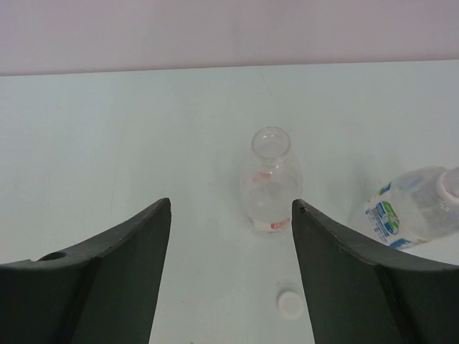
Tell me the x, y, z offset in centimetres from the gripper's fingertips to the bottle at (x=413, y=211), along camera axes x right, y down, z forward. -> (16.8, 1.8, 10.6)
